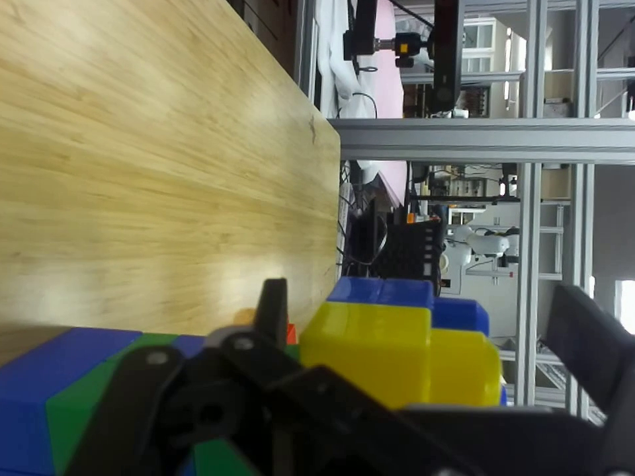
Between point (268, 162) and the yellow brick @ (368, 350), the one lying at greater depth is point (268, 162).
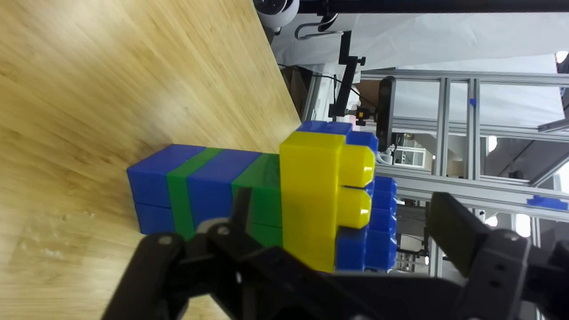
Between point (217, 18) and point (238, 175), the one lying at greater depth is point (217, 18).
